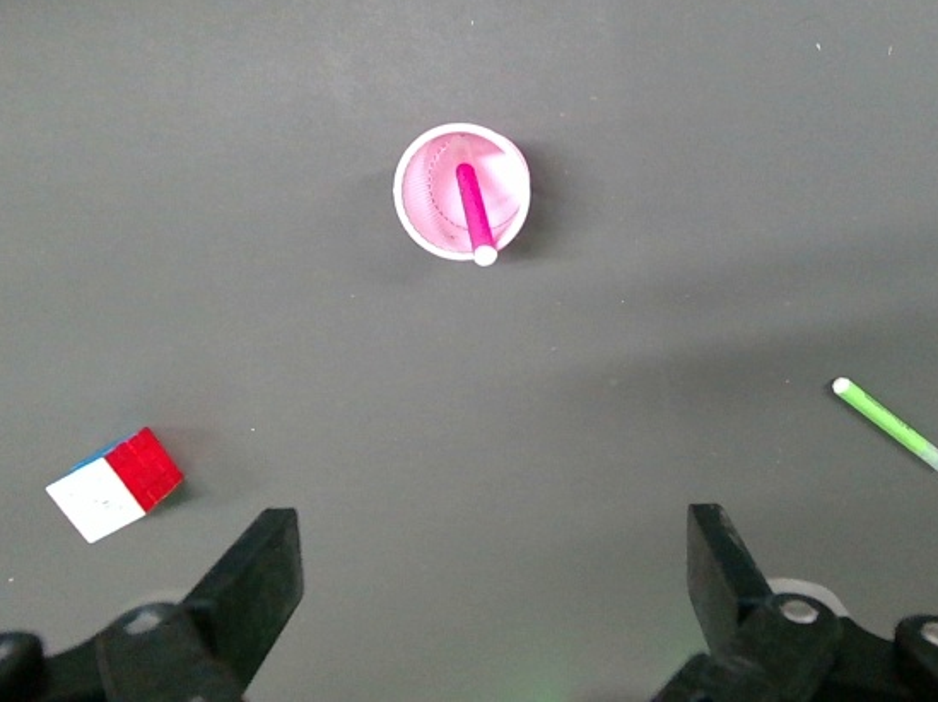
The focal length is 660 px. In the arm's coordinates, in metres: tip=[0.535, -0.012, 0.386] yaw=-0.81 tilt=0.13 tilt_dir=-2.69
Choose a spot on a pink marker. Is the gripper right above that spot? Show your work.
Pink marker: at (486, 253)
Spot straight below the gripper: (544, 273)
Gap right in the image ≈ -0.034 m
Gap up in the image ≈ 0.034 m
Image right, in the arm's axes = (cos(yaw), sin(yaw)) = (cos(-0.81), sin(-0.81)) = (0.689, -0.724)
Image up, in the arm's axes = (-sin(yaw), cos(yaw)) = (0.724, 0.689)
Move = gap right * image right + gap up * image up = -0.034 * (0.689, -0.724) + 0.034 * (0.724, 0.689) = (0.001, 0.048) m
New position = tip + move = (0.535, -0.012) + (0.001, 0.048) = (0.536, 0.036) m
Distance to move = sqrt(0.001^2 + 0.048^2) = 0.048 m
Lined up (within 0.02 m)? 0.048 >= 0.02, so no
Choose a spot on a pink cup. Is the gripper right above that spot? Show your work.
Pink cup: at (424, 188)
Spot straight below the gripper: (544, 273)
Gap right in the image ≈ -0.089 m
Gap up in the image ≈ 0.073 m
Image right, in the arm's axes = (cos(yaw), sin(yaw)) = (cos(-0.81), sin(-0.81)) = (0.689, -0.724)
Image up, in the arm's axes = (-sin(yaw), cos(yaw)) = (0.724, 0.689)
Move = gap right * image right + gap up * image up = -0.089 * (0.689, -0.724) + 0.073 * (0.724, 0.689) = (-0.008, 0.115) m
New position = tip + move = (0.535, -0.012) + (-0.008, 0.115) = (0.527, 0.103) m
Distance to move = sqrt((-0.008)^2 + 0.115^2) = 0.115 m
Lined up (within 0.02 m)? 0.115 >= 0.02, so no
